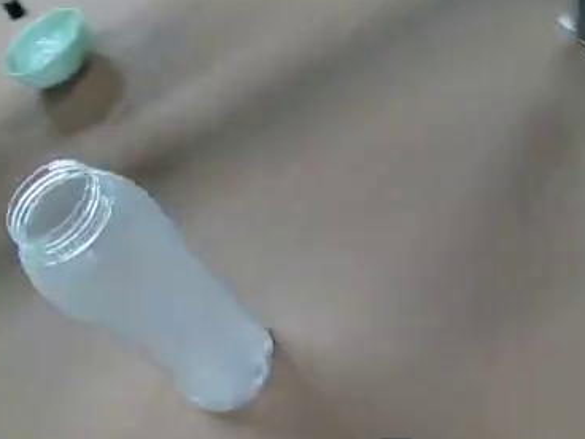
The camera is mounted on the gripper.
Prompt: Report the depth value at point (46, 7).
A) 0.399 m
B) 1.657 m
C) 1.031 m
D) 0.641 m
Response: C) 1.031 m

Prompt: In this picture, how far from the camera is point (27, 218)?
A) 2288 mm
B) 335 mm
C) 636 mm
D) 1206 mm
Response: B) 335 mm

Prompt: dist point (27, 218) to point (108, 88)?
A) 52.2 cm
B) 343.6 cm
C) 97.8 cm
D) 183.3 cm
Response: A) 52.2 cm

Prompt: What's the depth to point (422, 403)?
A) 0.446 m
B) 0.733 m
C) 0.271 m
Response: A) 0.446 m

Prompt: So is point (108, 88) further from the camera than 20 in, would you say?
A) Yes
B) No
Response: A) Yes

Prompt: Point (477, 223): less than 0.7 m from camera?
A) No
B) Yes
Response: B) Yes

